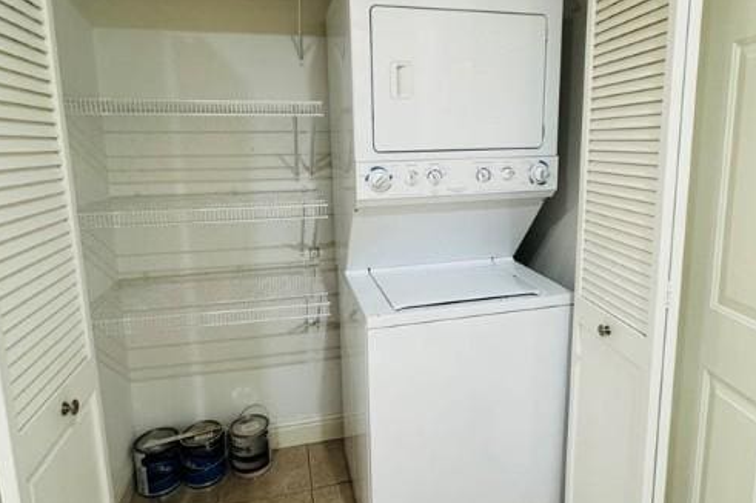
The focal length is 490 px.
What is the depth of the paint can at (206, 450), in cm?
231.1
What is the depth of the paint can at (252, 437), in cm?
237.1
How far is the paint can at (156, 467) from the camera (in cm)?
225.0
